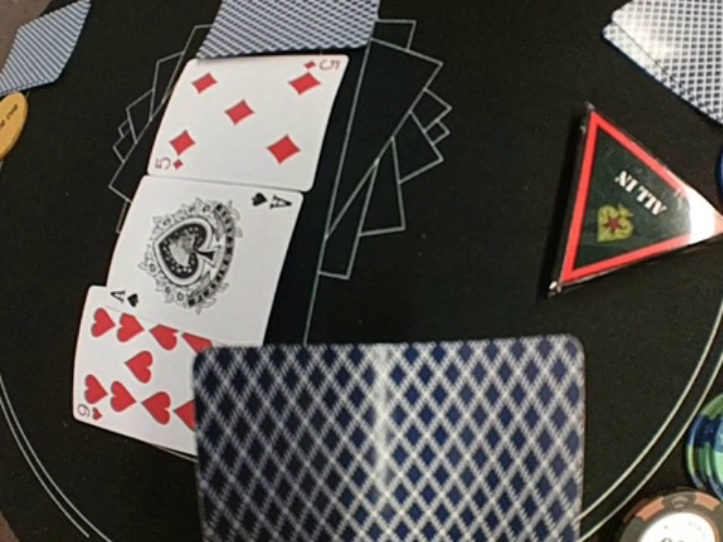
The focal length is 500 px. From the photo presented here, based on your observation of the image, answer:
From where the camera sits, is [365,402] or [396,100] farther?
[396,100]

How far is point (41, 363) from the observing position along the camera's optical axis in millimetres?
213

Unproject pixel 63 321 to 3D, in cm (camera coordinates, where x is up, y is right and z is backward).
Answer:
(-2.4, -14.3, -21.3)

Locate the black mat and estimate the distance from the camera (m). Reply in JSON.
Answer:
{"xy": [499, 121], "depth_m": 0.171}

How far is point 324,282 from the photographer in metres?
0.177

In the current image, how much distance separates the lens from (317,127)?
0.190m

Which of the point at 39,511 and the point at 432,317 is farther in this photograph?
the point at 39,511

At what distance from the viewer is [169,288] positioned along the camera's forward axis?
194mm

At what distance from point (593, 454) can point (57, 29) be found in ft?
1.235

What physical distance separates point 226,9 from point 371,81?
9.7 centimetres

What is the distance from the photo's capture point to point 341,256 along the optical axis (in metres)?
0.178

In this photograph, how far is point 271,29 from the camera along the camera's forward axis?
21.0cm

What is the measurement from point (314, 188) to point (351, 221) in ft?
0.068

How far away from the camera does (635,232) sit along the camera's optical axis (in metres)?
0.141

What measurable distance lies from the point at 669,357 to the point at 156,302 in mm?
192

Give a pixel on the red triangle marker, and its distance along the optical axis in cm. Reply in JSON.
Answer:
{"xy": [626, 203], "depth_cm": 14.3}

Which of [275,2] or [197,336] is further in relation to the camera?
[275,2]

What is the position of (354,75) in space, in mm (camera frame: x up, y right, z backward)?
(79, -3, -193)

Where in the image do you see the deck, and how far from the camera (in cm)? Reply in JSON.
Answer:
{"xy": [387, 471], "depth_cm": 6.0}

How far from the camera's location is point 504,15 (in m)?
0.180
